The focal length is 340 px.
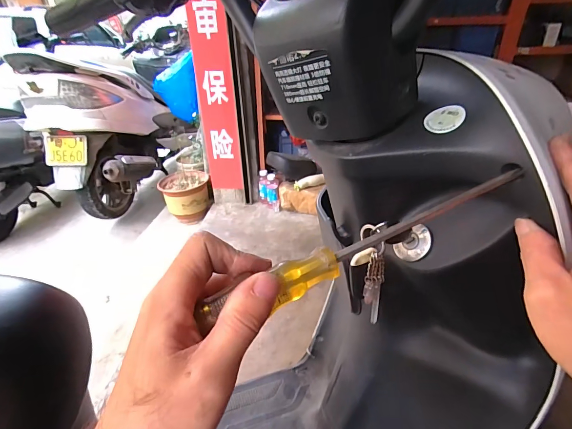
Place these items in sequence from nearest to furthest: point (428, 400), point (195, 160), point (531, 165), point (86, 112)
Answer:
point (531, 165) → point (428, 400) → point (86, 112) → point (195, 160)

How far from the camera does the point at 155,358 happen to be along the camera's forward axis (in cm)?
16.0

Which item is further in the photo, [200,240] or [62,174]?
[62,174]

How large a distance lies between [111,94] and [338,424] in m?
2.08

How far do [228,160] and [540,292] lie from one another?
73.62 inches

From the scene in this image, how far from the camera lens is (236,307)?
6.90 inches

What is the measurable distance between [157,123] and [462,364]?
254.6 centimetres

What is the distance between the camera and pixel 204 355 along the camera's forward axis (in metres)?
0.16

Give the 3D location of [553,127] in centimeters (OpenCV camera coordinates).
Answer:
(22.6, -7.3, 28.5)

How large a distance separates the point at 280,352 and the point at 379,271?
2.982 ft

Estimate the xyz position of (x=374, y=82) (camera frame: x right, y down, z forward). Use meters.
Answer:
(0.065, -0.098, 0.249)

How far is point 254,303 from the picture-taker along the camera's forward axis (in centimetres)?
17.7

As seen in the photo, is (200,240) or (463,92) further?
(463,92)

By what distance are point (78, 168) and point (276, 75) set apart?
204.7cm

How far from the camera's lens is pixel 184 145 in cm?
256.9

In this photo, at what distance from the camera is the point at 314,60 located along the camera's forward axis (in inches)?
9.53

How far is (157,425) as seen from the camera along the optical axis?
0.15 metres

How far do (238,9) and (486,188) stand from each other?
0.882 feet

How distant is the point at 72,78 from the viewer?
1820 millimetres

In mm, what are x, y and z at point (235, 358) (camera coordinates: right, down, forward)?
(-25, 71, 167)

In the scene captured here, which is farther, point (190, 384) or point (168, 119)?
point (168, 119)

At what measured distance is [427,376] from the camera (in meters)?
0.43

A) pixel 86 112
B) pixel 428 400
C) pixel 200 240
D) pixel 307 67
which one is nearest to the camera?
pixel 200 240
